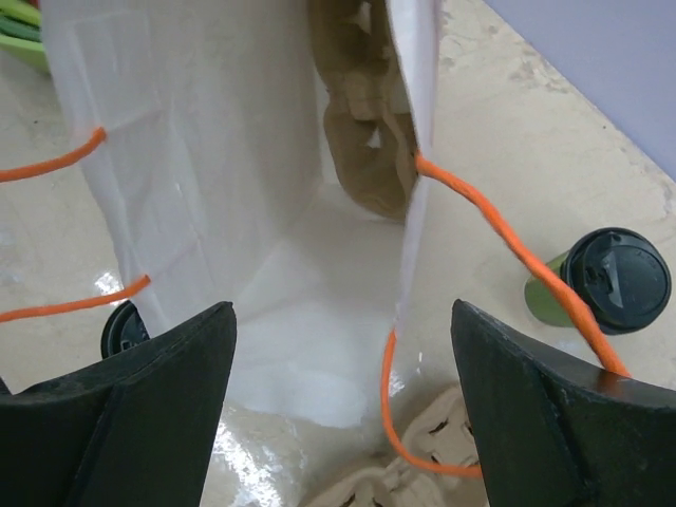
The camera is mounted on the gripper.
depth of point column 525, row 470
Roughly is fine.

9 centimeters

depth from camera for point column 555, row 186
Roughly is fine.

48 centimeters

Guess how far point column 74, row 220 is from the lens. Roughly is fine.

44 centimeters

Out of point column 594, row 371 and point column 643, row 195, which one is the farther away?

Point column 643, row 195

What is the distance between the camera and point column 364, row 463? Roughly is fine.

35 centimeters

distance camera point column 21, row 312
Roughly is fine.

41 centimeters

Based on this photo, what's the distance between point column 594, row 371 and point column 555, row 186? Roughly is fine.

46 centimeters

